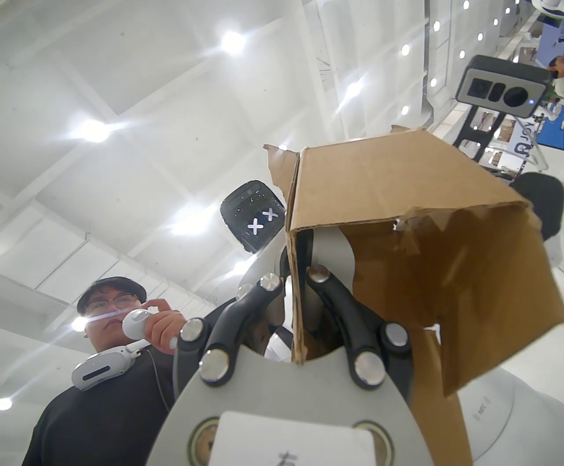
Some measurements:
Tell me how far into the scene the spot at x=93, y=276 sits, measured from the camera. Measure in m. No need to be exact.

4.4 m

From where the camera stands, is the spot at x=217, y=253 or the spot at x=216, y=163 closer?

The spot at x=216, y=163

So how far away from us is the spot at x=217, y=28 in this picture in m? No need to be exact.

2.9 m

